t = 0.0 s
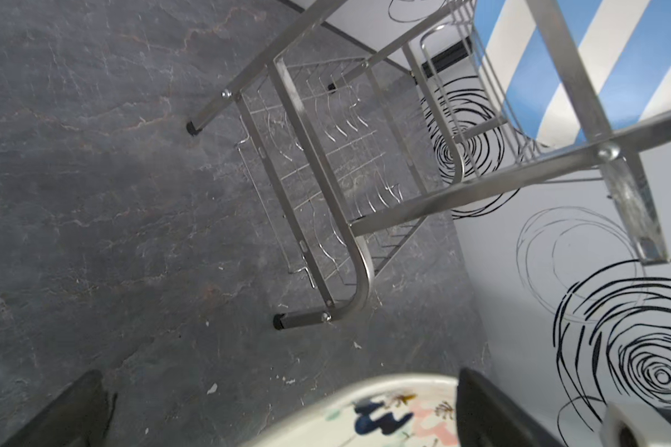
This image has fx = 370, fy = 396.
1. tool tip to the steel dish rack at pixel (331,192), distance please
It measures 0.229m.
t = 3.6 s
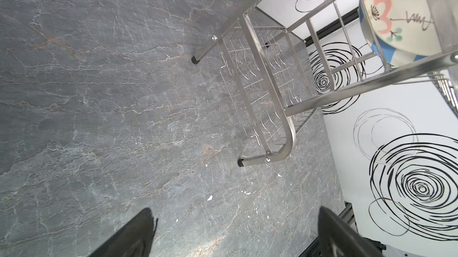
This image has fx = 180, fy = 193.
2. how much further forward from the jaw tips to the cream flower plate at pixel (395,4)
It's 0.208m.
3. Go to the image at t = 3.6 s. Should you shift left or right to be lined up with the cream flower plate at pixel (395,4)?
Right for the cream flower plate at pixel (395,4).
